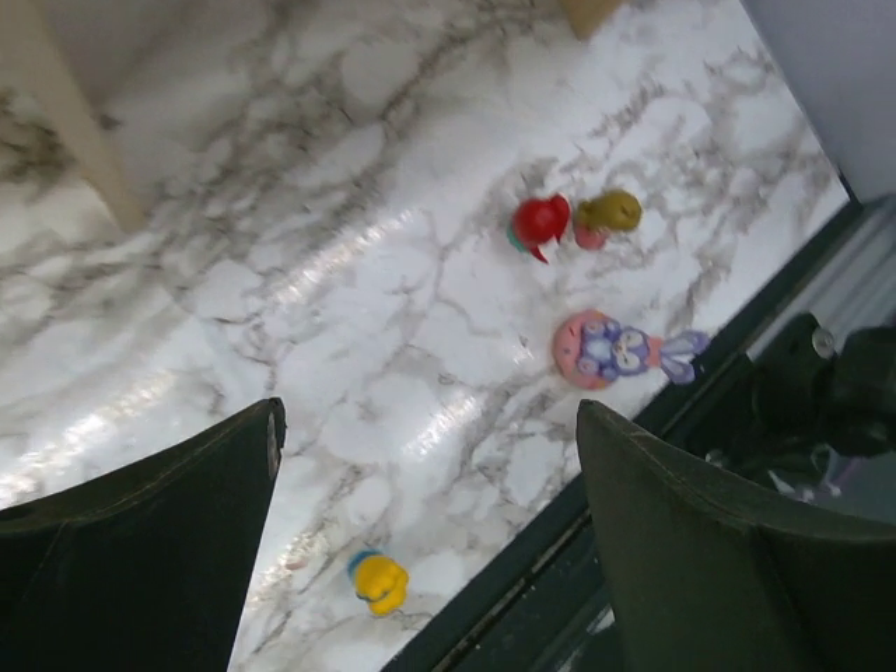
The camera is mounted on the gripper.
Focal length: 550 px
<question>Report the distance the red toy at (542, 217) lies ahead of the fingertips along the gripper's heading.
a) 16.2 cm b) 22.8 cm c) 11.5 cm</question>
<answer>b</answer>
<question>Say how far the tool tip is from the yellow toy at (378, 577).
a) 20.7 cm b) 36.4 cm</question>
<answer>a</answer>
<question>Is the red toy at (542, 217) to your left, gripper-wise?
a) Yes b) No</question>
<answer>b</answer>
